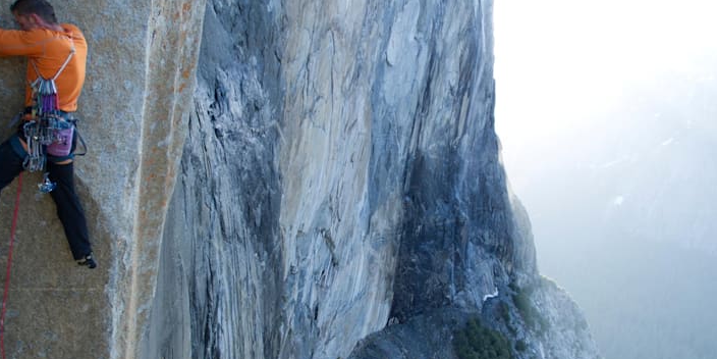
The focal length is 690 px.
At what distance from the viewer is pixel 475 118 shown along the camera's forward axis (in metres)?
35.8

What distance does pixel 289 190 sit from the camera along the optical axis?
657 inches

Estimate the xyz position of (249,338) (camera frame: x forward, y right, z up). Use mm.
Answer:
(13267, -2081, -3013)

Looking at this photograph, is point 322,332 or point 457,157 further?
point 457,157

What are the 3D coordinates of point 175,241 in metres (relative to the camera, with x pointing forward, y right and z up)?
(8.67, -2.28, -0.77)

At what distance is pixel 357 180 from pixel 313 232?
370cm

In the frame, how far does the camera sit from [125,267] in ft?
19.7

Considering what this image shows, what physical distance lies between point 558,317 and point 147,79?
41.2 meters

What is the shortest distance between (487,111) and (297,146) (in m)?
22.8

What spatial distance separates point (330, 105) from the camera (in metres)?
18.1

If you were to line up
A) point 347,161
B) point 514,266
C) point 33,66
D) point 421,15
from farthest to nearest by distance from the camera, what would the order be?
point 514,266 → point 421,15 → point 347,161 → point 33,66

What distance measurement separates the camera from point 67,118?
5201 millimetres

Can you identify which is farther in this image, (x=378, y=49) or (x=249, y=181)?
(x=378, y=49)

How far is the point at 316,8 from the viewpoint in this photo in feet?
51.3

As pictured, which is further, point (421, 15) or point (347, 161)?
point (421, 15)

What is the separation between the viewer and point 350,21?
18020mm

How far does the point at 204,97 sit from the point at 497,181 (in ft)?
97.6

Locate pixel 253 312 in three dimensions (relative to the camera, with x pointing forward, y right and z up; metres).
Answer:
(13.66, -2.07, -2.61)

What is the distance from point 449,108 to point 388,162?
6364 millimetres

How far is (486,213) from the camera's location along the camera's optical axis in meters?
38.2

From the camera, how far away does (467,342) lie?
34.0 metres

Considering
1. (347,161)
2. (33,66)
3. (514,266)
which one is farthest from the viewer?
(514,266)

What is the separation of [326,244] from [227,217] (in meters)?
10.0
